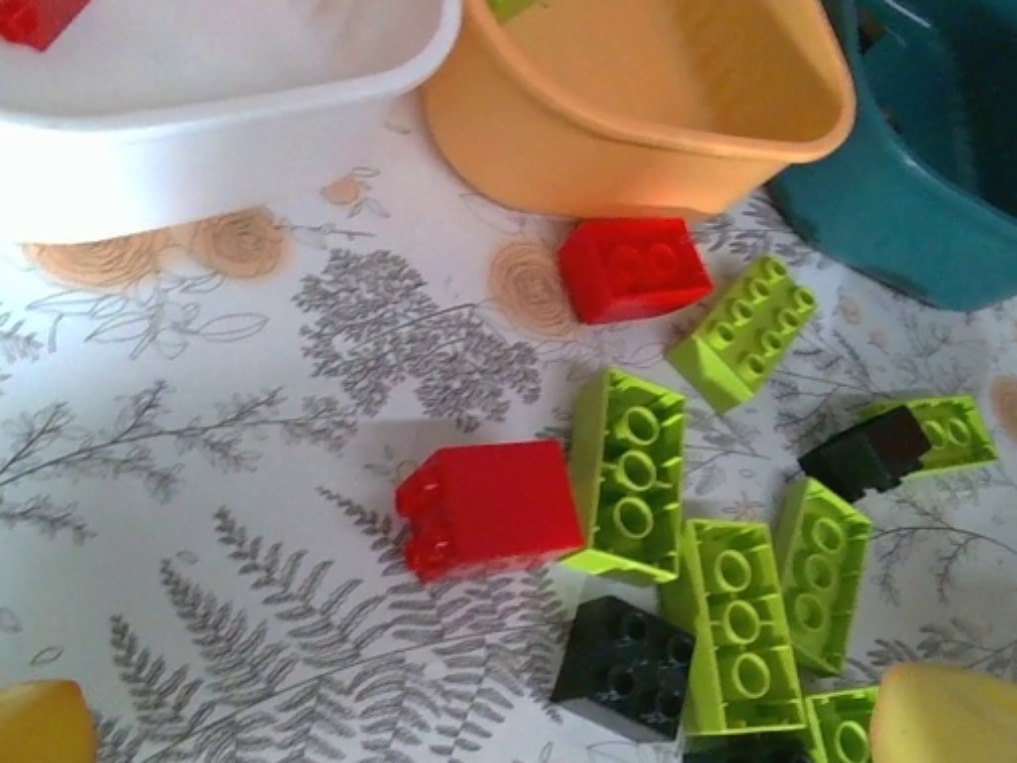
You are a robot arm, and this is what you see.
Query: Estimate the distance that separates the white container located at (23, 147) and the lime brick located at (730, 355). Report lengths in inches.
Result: 8.9 in
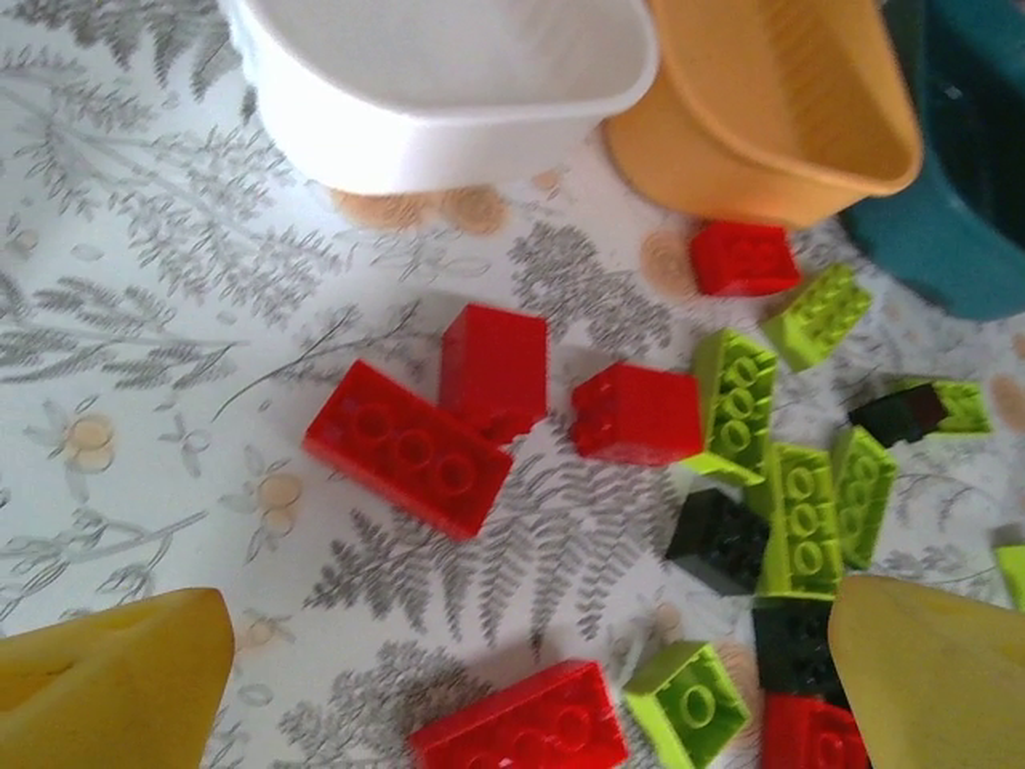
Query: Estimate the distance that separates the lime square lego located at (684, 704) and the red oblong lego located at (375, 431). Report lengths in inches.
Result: 5.6 in
